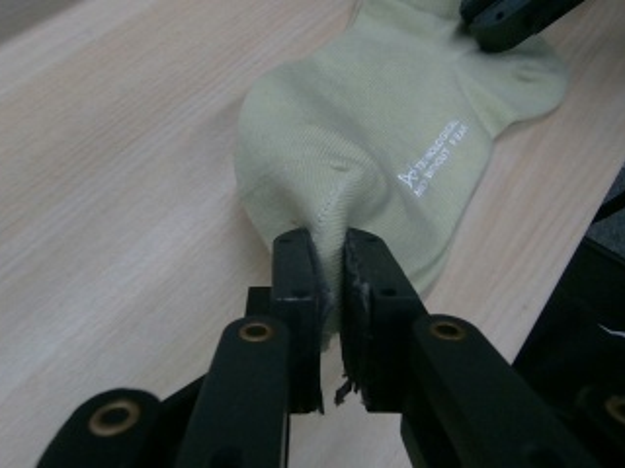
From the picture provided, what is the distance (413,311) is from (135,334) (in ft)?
0.287

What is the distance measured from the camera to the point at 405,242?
125 millimetres

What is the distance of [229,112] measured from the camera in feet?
0.522

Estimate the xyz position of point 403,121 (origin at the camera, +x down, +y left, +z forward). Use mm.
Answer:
(-43, -34, 164)

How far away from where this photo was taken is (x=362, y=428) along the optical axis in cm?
12.7

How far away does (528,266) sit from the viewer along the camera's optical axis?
162 mm

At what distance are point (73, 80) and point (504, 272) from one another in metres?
0.173

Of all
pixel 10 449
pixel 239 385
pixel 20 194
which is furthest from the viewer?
pixel 20 194

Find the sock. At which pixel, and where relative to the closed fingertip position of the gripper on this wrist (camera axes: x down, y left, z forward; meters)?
[385, 125], offset (-0.048, -0.023, 0.044)

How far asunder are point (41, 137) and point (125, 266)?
0.183 ft

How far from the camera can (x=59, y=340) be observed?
0.119 metres

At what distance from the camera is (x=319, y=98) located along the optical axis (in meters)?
0.142

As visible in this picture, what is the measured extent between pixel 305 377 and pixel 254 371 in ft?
0.063

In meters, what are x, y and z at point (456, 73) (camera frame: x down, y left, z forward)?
(-0.069, -0.061, 0.183)

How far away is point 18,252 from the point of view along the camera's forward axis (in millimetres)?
125

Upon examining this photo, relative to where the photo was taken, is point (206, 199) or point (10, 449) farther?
point (206, 199)

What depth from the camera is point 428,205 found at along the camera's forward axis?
0.152 m

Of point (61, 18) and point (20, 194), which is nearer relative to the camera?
point (20, 194)
